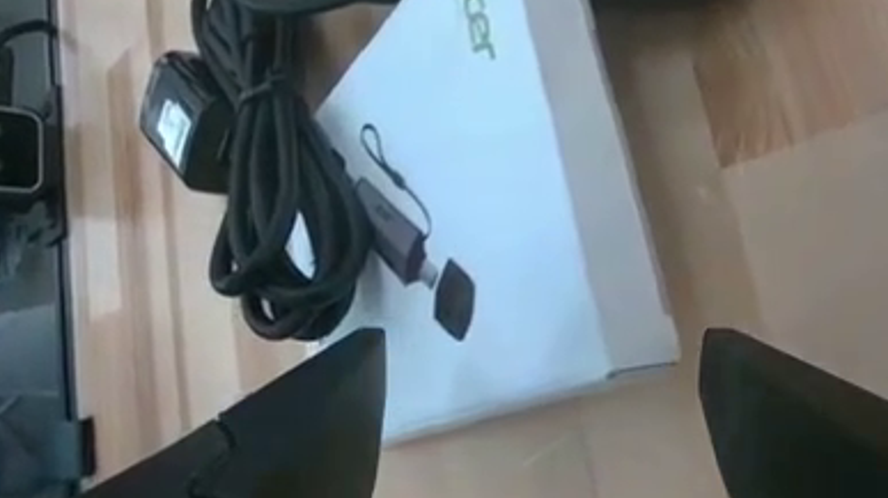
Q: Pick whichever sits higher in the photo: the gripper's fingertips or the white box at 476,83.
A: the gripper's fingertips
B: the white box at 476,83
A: B
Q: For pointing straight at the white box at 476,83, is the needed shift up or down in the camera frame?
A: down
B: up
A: B
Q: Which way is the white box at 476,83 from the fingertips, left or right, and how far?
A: Left: 11 millimetres
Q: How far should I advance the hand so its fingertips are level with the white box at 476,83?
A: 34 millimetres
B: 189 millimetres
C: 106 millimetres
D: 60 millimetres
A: A
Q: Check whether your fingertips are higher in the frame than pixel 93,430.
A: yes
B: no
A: A
